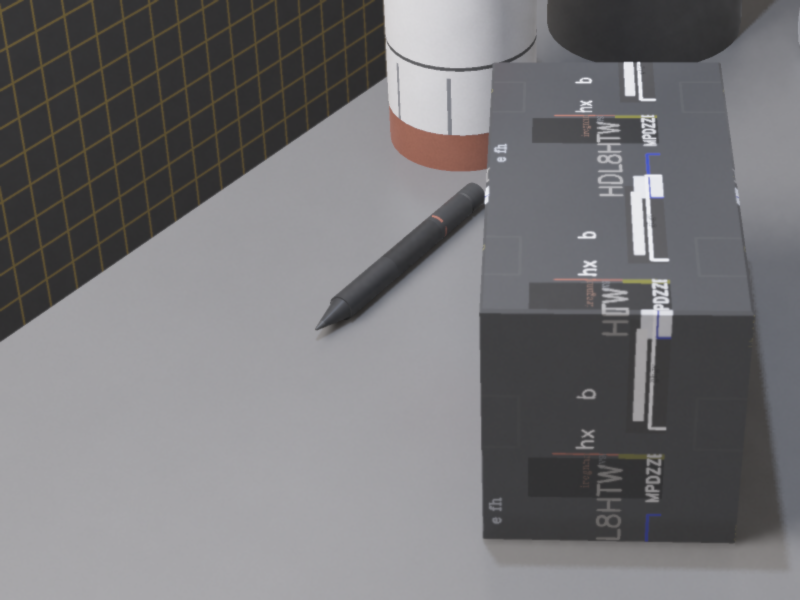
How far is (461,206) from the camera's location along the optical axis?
0.67m

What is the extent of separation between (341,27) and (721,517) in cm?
83.9

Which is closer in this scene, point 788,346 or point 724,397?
point 724,397

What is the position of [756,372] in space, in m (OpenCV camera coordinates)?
(0.108, 0.022, 0.601)

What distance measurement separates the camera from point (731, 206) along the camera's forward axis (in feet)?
1.75

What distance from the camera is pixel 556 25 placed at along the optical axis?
769 mm

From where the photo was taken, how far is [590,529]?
0.54 meters

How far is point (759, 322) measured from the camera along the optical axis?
62.1 centimetres

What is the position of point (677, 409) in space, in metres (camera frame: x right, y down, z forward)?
(0.072, 0.028, 0.513)

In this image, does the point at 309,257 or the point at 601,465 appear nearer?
the point at 601,465

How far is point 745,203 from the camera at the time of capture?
676 mm

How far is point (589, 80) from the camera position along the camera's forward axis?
590 millimetres

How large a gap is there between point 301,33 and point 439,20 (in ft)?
2.10

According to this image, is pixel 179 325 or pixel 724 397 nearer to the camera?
pixel 724 397

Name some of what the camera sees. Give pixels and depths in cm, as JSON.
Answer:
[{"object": "box", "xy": [612, 305], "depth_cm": 49.8}]

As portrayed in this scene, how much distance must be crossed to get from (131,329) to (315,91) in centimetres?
71.5

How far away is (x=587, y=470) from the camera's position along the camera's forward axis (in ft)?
1.73

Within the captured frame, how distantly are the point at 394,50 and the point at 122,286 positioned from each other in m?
0.13
